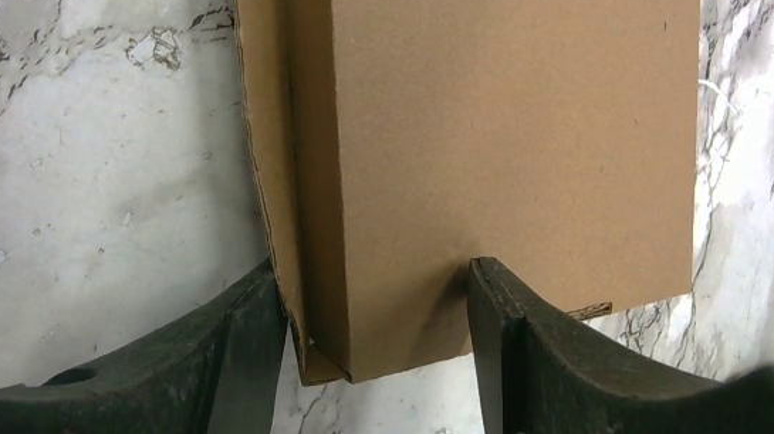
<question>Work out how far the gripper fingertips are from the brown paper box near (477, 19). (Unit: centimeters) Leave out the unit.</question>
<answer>6.9</answer>
